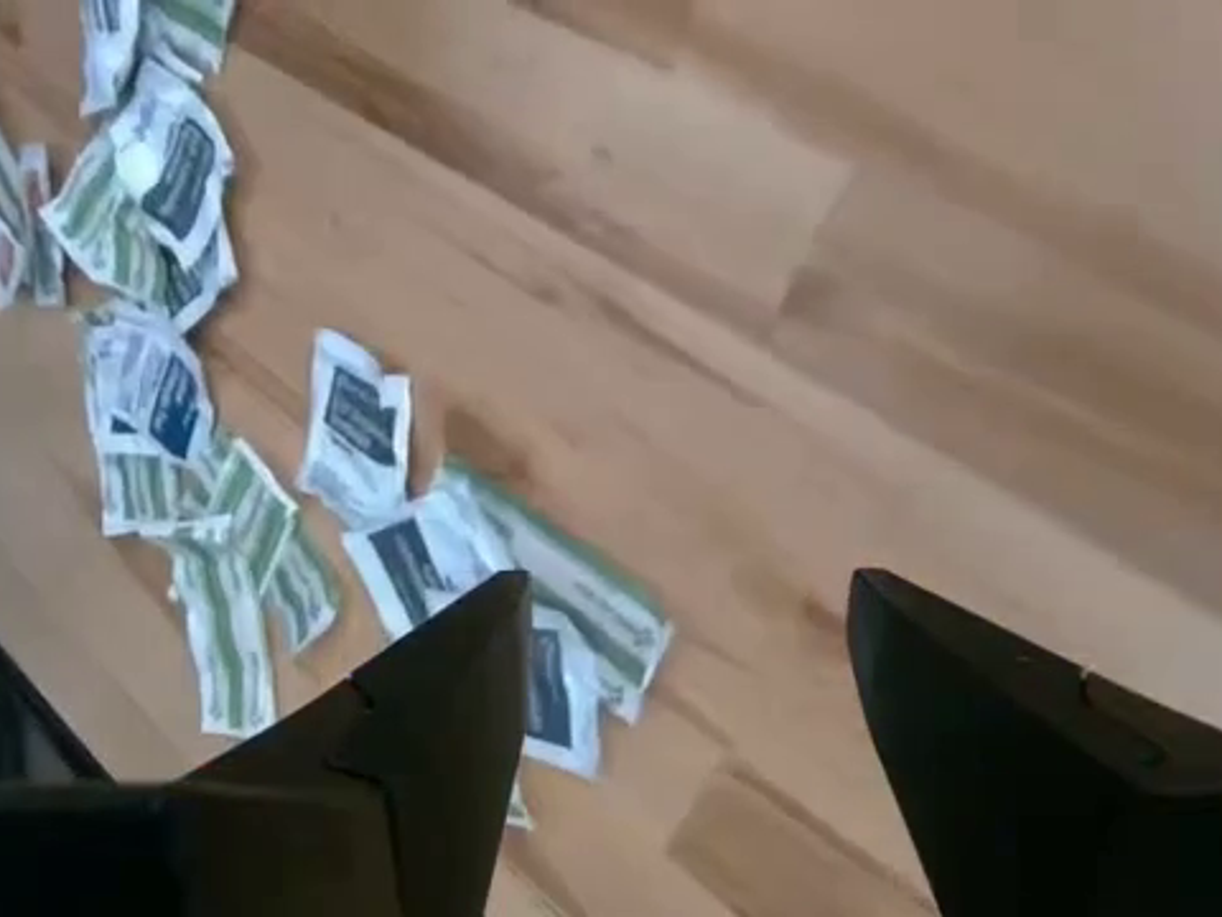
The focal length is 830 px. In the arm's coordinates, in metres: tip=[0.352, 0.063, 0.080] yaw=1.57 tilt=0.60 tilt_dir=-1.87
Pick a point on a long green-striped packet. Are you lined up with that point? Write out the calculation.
Long green-striped packet: at (210, 569)
Going straight down, the gripper lands at: (888, 481)
Offset right in the picture: about -0.230 m
Offset up in the picture: about -0.056 m
Picture right, in the arm's axes = (cos(yaw), sin(yaw)) = (cos(1.57), sin(1.57)) = (0.001, 1.000)
Picture up, in the arm's axes = (-sin(yaw), cos(yaw)) = (-1.000, 0.001)
Move = offset right * picture right + offset up * picture up = -0.230 * (0.001, 1.000) + (-0.056) * (-1.000, 0.001) = (0.056, -0.230) m
Target = tip + move = (0.352, 0.063) + (0.056, -0.230) = (0.408, -0.167) m
Length of the move = sqrt(0.056^2 + (-0.230)^2) = 0.237 m
Lined up (within 0.02 m)? 0.237 >= 0.02, so no
